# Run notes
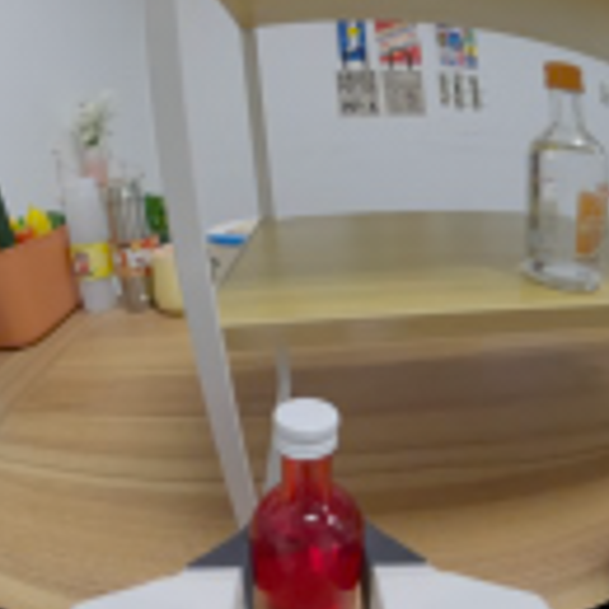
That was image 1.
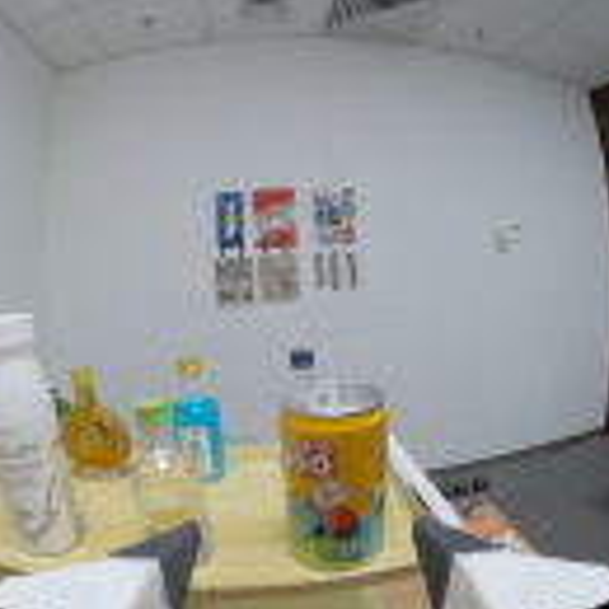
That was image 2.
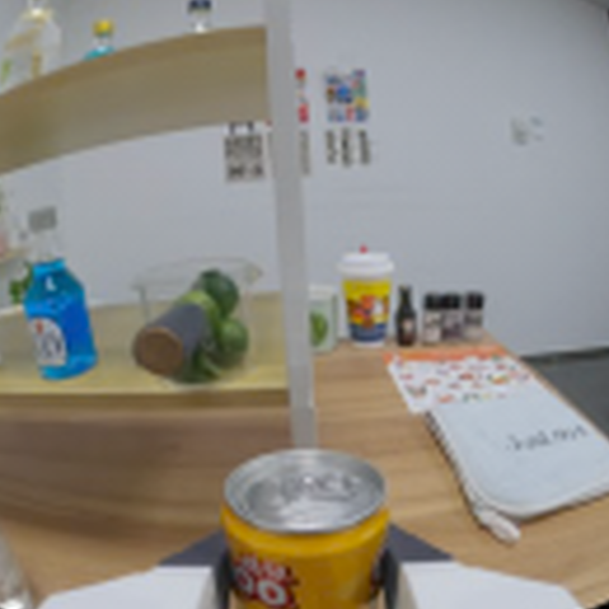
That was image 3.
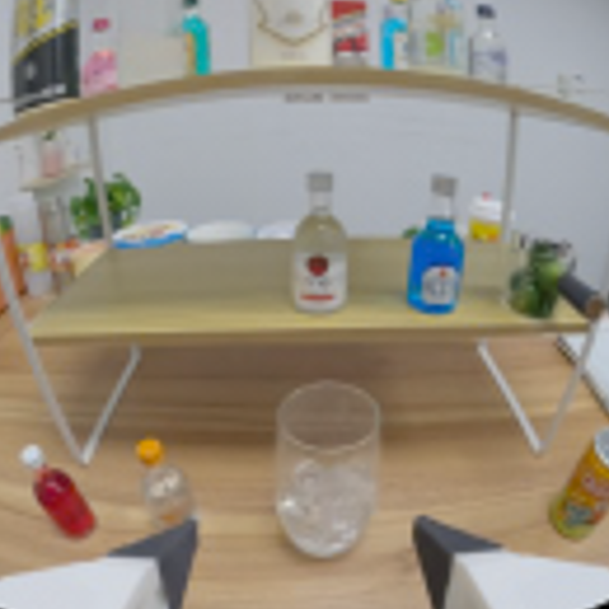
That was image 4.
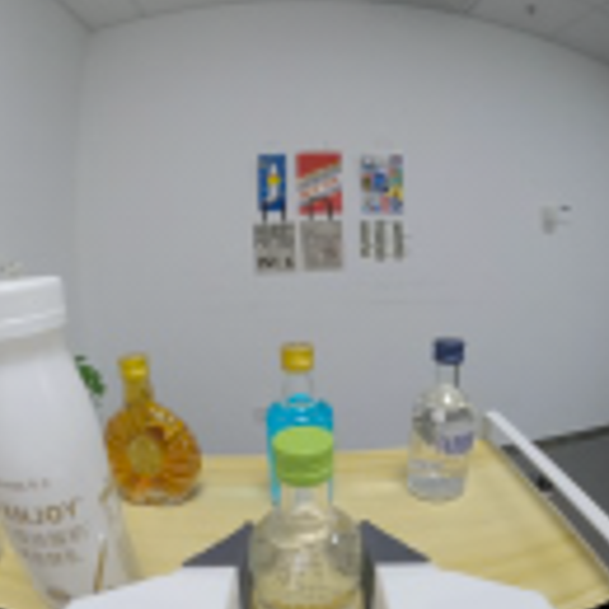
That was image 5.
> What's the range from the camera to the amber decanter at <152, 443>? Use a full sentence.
The estimated depth of the amber decanter at <152, 443> from the camera is 217 millimetres.
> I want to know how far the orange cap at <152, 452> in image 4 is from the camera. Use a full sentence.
The orange cap at <152, 452> in image 4 has a depth from the camera of 256 millimetres.
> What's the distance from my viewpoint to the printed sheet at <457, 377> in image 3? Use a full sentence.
The depth of the printed sheet at <457, 377> in image 3 is 534 millimetres.
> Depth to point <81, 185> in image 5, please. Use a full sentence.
In camera coordinates, point <81, 185> in image 5 has a depth of 1800 millimetres.
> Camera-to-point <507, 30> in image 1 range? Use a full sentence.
Along the camera's viewing axis, point <507, 30> in image 1 is 239 millimetres out.
